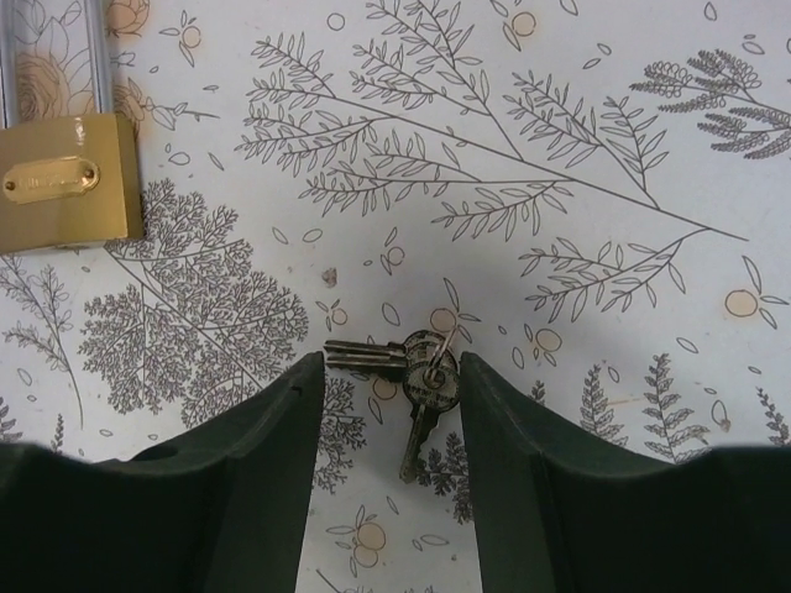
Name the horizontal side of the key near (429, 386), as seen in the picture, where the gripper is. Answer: left
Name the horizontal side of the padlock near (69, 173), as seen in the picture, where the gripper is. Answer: right
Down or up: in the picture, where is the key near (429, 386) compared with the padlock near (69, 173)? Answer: down
